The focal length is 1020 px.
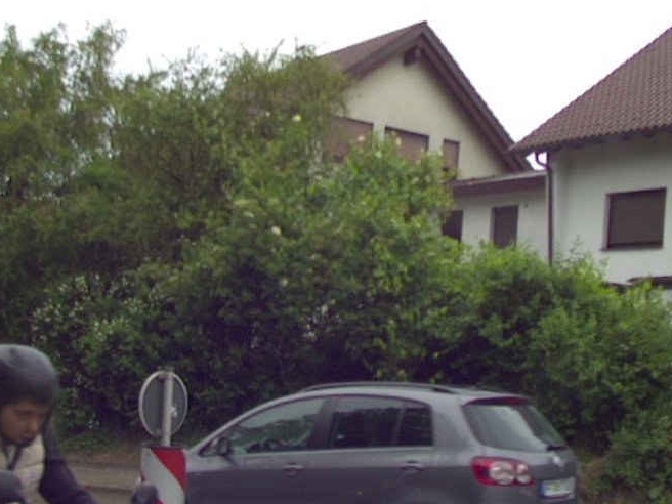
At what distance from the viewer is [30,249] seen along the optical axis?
21.4m

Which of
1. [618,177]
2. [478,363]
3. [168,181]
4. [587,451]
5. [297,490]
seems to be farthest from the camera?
[618,177]

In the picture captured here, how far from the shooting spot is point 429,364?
704 inches

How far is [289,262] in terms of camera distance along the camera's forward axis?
17.4 metres

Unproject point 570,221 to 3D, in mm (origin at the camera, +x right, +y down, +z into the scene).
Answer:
(5835, -687, 26657)

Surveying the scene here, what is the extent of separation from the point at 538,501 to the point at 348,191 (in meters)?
12.5

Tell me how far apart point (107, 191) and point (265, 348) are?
261 inches

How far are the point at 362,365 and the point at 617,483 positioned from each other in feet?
39.1

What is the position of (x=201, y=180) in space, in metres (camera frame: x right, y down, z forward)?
(-2.57, -1.30, 19.39)

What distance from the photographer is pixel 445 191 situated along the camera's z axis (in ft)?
65.7

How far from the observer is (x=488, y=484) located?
22.9 ft

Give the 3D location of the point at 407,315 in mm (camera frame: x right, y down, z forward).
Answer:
(1098, 976, 16369)

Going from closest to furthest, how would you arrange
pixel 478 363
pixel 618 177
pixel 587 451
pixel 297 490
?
pixel 587 451 < pixel 297 490 < pixel 478 363 < pixel 618 177

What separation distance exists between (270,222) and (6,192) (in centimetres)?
784

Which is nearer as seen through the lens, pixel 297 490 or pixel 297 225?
pixel 297 490

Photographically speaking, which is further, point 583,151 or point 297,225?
point 583,151

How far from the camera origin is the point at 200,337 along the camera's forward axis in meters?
18.6

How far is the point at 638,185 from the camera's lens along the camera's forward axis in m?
25.1

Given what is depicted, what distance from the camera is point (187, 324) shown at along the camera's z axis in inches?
743

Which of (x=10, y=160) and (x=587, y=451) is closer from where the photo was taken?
(x=587, y=451)

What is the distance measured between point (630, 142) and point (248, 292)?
1186 cm

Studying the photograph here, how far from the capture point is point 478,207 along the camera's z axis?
103ft

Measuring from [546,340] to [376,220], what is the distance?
396 cm
